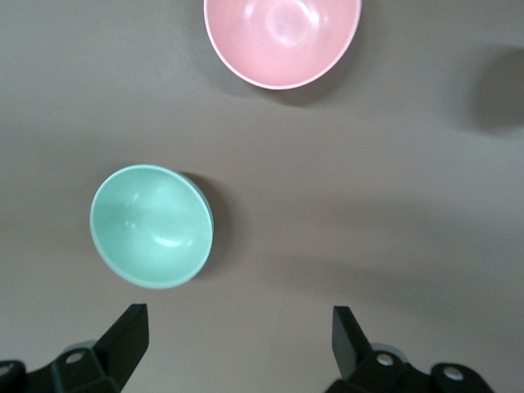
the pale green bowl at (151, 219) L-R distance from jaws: 124 millimetres to the left
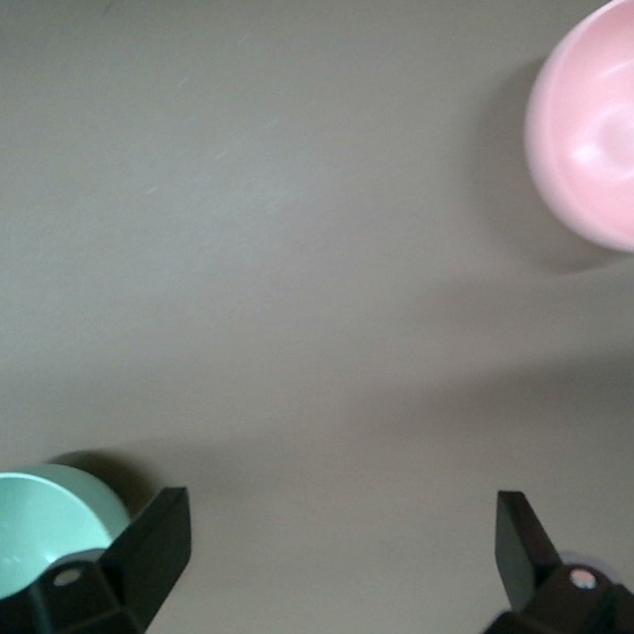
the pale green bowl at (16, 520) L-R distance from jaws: 275 millimetres to the left
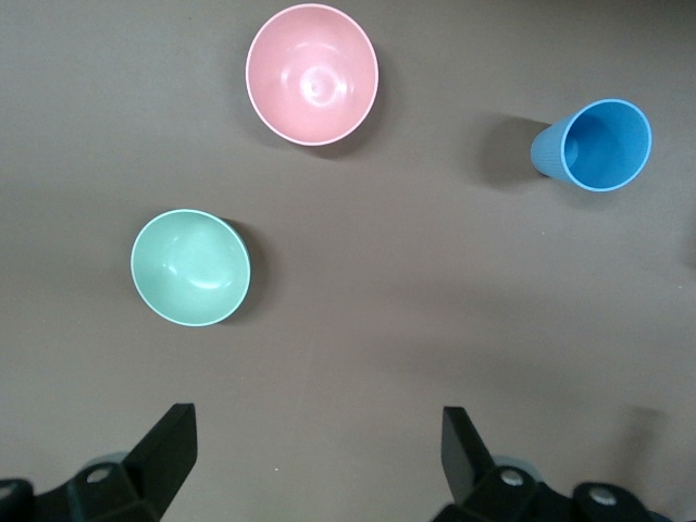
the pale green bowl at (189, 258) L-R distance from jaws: 185 millimetres to the left
